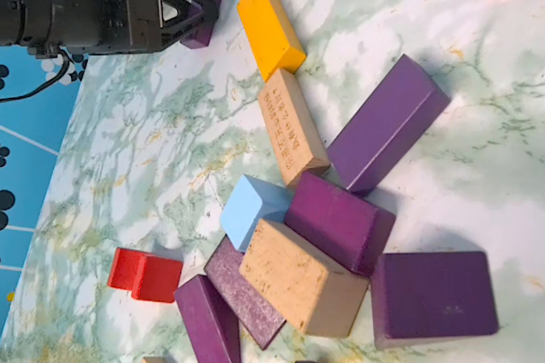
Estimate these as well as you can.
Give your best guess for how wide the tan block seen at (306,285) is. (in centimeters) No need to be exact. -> 3 centimeters.
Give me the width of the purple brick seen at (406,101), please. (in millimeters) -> 30 millimeters.
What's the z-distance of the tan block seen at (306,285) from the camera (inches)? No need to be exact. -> 8 inches.
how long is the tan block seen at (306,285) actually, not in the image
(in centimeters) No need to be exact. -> 6 centimeters.
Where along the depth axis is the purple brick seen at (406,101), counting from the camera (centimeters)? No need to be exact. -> 21 centimeters.
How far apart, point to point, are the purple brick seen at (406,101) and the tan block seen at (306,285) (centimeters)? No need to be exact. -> 9 centimeters.
